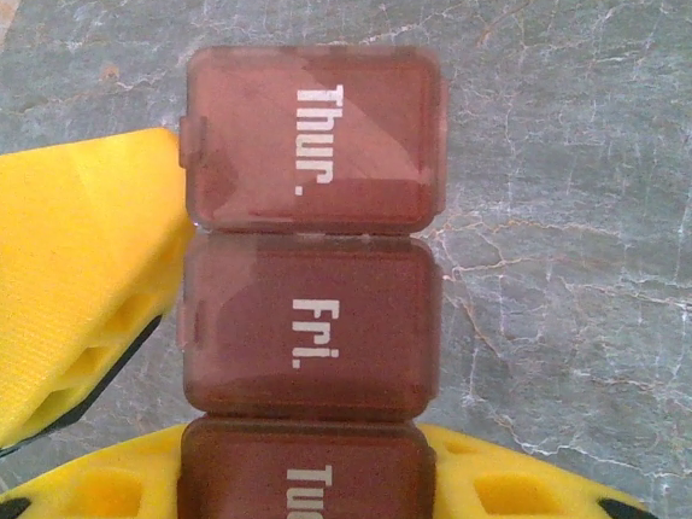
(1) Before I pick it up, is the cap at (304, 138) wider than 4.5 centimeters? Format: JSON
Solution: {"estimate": false}
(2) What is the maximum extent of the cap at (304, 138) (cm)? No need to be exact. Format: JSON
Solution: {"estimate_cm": 4}
